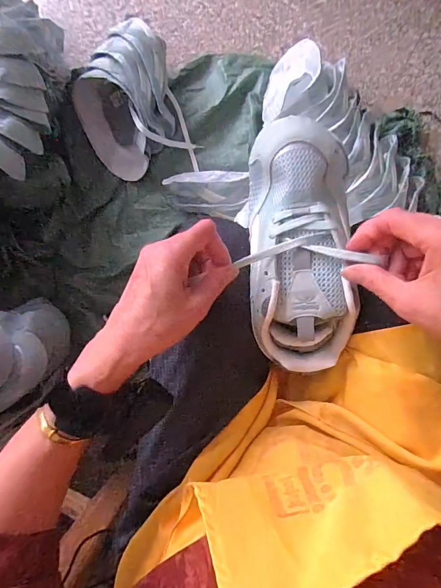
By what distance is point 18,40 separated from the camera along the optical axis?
52.9 cm

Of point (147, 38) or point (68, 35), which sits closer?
point (147, 38)

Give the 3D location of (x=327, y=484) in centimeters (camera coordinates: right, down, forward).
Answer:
(7.9, 14.0, 25.9)

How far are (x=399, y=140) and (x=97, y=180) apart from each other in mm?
653

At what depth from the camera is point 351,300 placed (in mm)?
325

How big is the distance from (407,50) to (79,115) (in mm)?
762

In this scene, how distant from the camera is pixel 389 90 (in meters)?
0.80

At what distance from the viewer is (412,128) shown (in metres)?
0.74

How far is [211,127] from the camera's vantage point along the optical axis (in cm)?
79.6

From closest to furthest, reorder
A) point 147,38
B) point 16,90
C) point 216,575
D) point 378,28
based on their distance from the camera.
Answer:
point 216,575
point 16,90
point 147,38
point 378,28

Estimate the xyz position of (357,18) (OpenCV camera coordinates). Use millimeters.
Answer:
(318, -639, 817)

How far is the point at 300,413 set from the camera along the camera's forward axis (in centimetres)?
35.4

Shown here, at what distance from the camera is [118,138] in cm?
80.7

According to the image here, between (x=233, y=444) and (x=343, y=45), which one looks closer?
(x=233, y=444)

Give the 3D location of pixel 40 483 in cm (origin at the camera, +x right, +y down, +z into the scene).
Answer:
(-12.8, 13.5, 25.0)

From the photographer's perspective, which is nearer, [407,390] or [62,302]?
[407,390]

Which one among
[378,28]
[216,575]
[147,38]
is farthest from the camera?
[378,28]

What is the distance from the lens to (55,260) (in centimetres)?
76.2

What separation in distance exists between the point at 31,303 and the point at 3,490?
56.8 cm

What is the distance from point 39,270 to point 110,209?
202mm

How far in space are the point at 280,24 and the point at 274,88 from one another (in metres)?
0.16

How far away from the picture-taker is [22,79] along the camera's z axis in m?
0.53

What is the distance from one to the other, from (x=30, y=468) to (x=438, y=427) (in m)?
0.34
